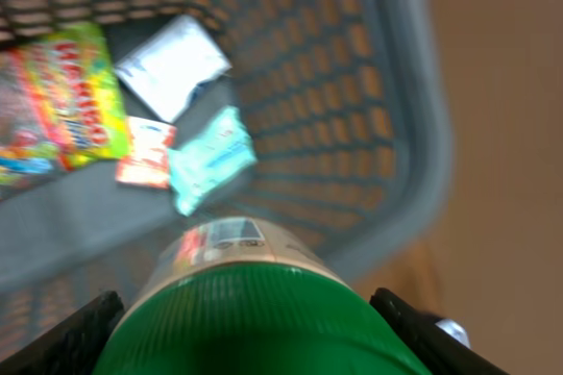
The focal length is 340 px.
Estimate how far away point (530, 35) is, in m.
0.432
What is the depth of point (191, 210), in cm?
40.3
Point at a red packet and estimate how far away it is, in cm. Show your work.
Pixel: (142, 170)
Opposite edges: (141, 184), (150, 120)
Size in pixels = √((150 − 141)² + (184 − 120)²) = 65 px
Actual size ≈ 7.1 cm
Depth = focal length × actual size / size in pixels = 340 × 7.1 / 65 = 37.1 cm
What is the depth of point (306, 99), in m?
0.345
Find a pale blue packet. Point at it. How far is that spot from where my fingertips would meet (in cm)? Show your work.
Where the fingertips would meet: at (245, 307), depth ≈ 9.5 cm
Pale blue packet: at (217, 155), depth ≈ 40.2 cm
Ahead = object depth − fingertip depth = 40.2 − 9.5 = 30.7 cm
Right of the fingertips ≈ -3.7 cm
Down from the fingertips ≈ -7.2 cm
Straight-line distance = √(ahead² + right² + down²) = √(30.7² + (-3.7)² + (-7.2)²) = 31.7 cm
